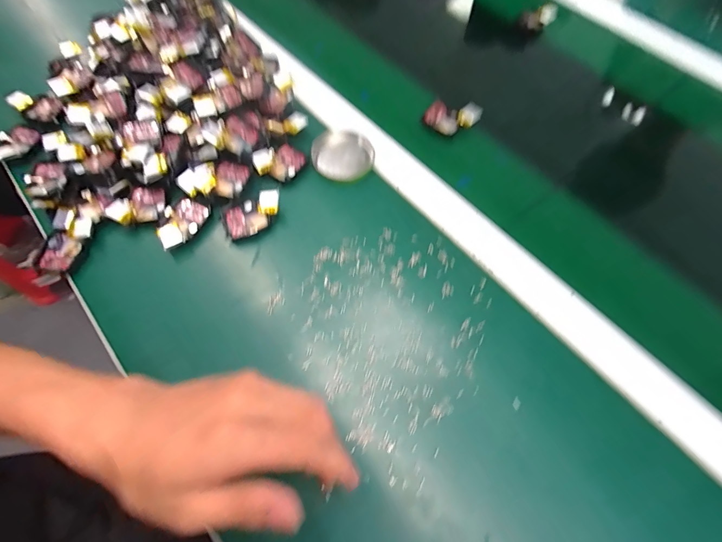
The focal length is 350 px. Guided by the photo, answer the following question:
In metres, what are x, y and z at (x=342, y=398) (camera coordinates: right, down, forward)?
(-0.015, 0.101, 0.277)

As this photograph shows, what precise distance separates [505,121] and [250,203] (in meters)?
0.716

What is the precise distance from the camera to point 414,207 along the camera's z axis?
1.169 feet

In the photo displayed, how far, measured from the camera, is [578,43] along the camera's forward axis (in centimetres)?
70.8

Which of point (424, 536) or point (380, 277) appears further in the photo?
point (380, 277)

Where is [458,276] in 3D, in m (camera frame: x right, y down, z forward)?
(0.091, 0.005, 0.325)

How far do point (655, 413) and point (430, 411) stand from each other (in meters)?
0.180

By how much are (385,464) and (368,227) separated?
20.4 centimetres

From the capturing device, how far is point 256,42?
0.449m

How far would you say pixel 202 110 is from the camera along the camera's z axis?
34.5 centimetres

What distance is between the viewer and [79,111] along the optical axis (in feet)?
1.108

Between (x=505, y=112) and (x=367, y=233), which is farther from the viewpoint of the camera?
(x=505, y=112)

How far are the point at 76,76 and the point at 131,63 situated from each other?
85 millimetres

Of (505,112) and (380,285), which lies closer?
(380,285)

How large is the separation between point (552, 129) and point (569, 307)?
65.0 centimetres

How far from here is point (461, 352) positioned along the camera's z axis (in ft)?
0.962

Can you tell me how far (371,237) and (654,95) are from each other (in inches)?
31.19

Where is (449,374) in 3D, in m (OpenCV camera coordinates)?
(0.072, 0.084, 0.285)

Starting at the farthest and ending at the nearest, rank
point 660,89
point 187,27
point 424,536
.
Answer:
point 660,89, point 187,27, point 424,536

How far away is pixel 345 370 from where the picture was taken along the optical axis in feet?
0.941

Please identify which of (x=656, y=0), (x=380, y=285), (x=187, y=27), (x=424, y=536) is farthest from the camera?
(x=656, y=0)

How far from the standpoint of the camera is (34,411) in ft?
0.678

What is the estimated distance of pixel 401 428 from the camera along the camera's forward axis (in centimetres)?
26.9
